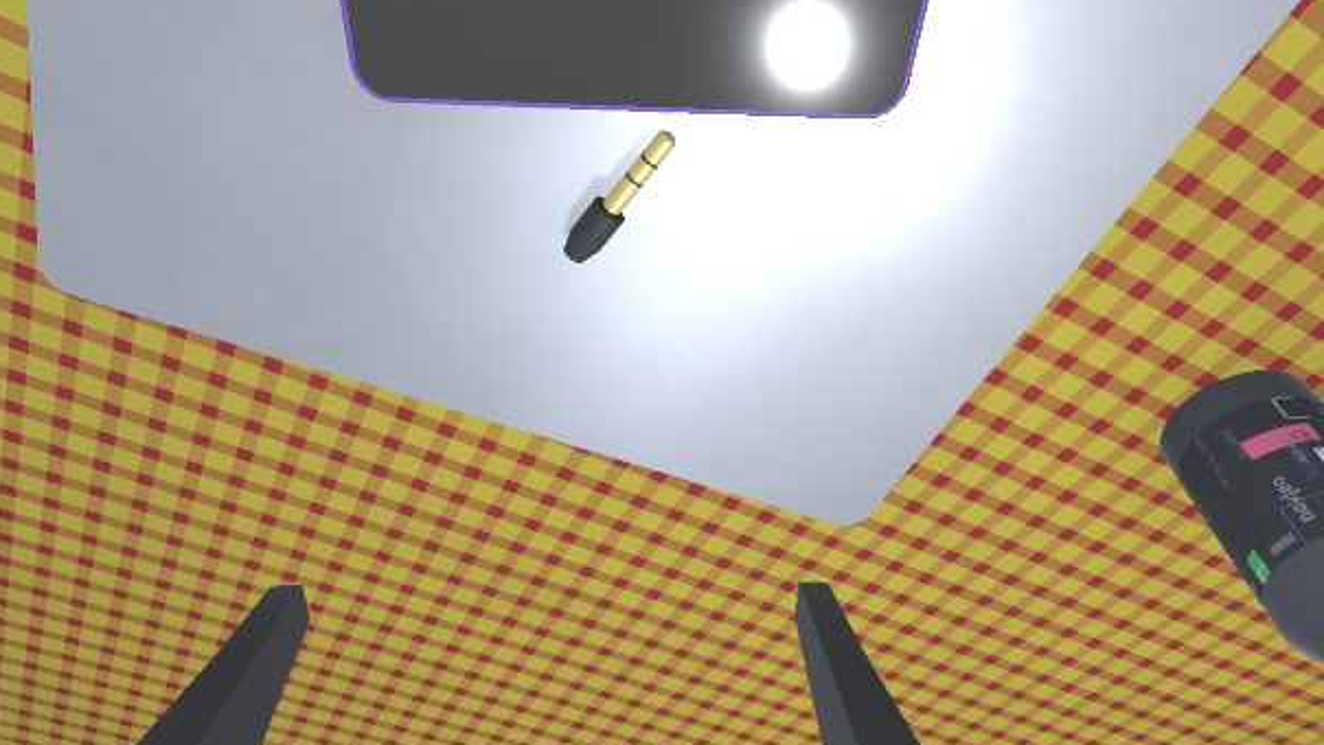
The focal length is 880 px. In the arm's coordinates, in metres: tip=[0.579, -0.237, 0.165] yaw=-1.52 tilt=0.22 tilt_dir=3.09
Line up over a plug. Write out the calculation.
Plug: pixel (614, 202)
Where the gripper would land: (602, 102)
Error right in the image ~ 0.004 m
Error up in the image ~ -0.027 m
Image right, in the arm's axes = (cos(yaw), sin(yaw)) = (cos(-1.52), sin(-1.52)) = (0.051, -0.999)
Image up, in the arm's axes = (-sin(yaw), cos(yaw)) = (0.999, 0.051)
Move = error right * image right + error up * image up = 0.004 * (0.051, -0.999) + (-0.027) * (0.999, 0.051) = (-0.027, -0.005) m
Goal = tip + move = (0.579, -0.237) + (-0.027, -0.005) = (0.552, -0.242) m
Length of the move = sqrt((-0.027)**2 + (-0.005)**2) = 0.027 m
Lined up before the move (within 0.02 m)? 0.027 >= 0.02, so no
